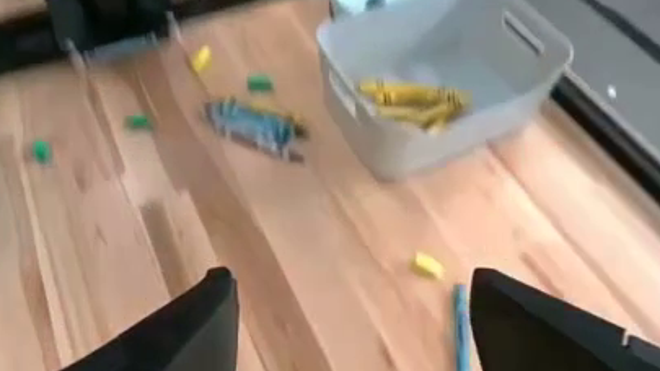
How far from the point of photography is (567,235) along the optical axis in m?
0.445

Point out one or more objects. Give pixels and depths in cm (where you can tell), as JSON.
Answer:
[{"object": "grey bin", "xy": [444, 70], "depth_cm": 55.0}, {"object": "blue crayon", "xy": [462, 347]}]

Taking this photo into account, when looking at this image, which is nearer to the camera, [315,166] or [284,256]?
[284,256]

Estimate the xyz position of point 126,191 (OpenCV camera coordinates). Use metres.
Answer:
(-0.179, 0.005, 0.459)

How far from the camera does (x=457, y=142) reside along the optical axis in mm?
465

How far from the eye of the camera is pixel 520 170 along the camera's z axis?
0.484 metres

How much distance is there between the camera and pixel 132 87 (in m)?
0.533

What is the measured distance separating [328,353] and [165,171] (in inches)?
8.64

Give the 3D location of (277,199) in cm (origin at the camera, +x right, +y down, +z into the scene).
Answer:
(-4.6, 1.2, 45.9)

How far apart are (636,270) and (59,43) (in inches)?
22.88

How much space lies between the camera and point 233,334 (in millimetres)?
94

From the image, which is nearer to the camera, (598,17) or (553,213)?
(553,213)

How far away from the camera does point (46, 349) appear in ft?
1.231

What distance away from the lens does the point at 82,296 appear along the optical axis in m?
0.400

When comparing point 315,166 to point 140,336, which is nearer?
point 140,336

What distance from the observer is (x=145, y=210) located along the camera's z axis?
448 mm

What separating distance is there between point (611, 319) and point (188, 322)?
41.1 centimetres

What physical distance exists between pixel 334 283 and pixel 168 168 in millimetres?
186
